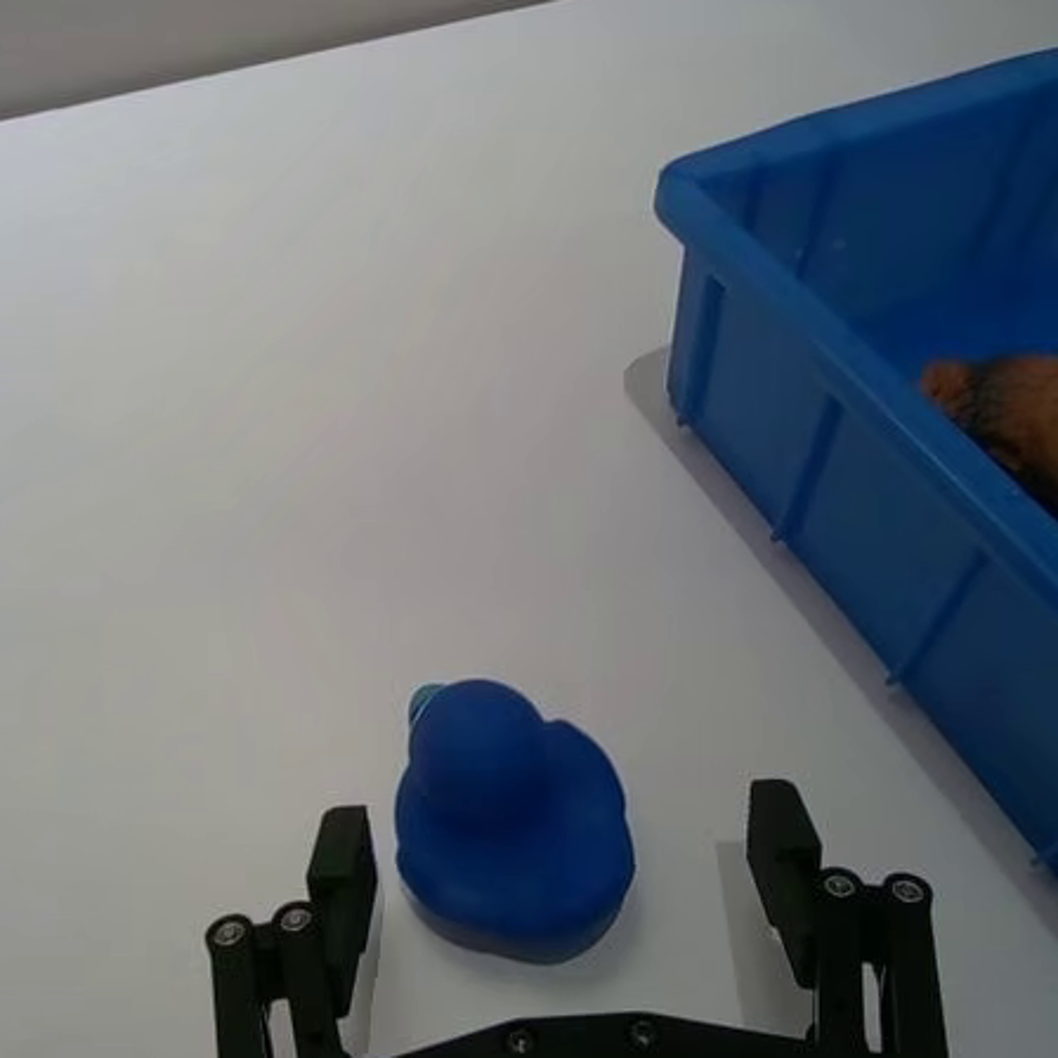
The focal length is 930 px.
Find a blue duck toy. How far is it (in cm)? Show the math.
Pixel: (518, 860)
Edge pixels: (398, 803), (629, 839)
Span in the image = sqrt((629 - 398)^2 + (839 - 803)^2) = 234 px
True span ≈ 4.4 cm
Depth = focal length * true span / span in the image = 930 * 4.4 / 234 = 17.5 cm
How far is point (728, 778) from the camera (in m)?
0.21
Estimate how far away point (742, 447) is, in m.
0.24
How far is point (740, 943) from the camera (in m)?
0.19
